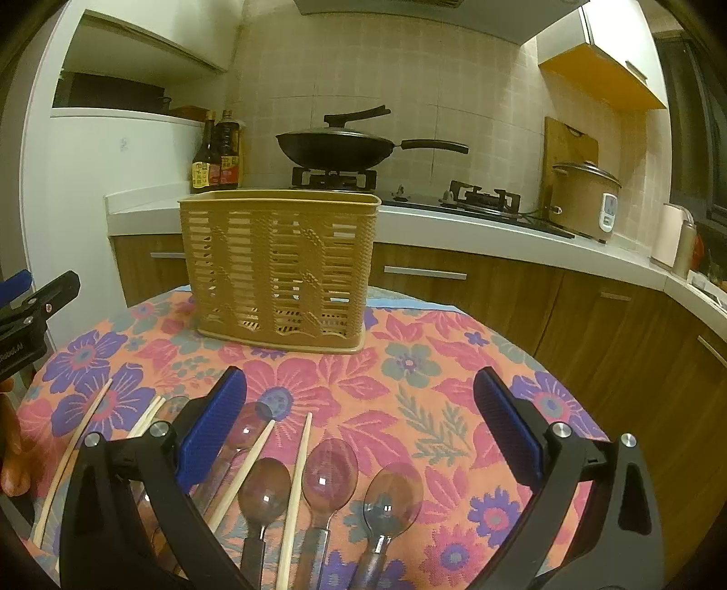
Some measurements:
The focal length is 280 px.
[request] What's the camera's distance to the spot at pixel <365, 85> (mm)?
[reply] 790
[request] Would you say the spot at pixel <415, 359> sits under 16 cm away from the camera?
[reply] No
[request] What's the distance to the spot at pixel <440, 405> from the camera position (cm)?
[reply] 21.7
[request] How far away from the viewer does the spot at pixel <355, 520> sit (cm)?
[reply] 12.4
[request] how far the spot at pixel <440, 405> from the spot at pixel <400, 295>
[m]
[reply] 0.210
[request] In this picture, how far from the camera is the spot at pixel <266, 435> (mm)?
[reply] 171
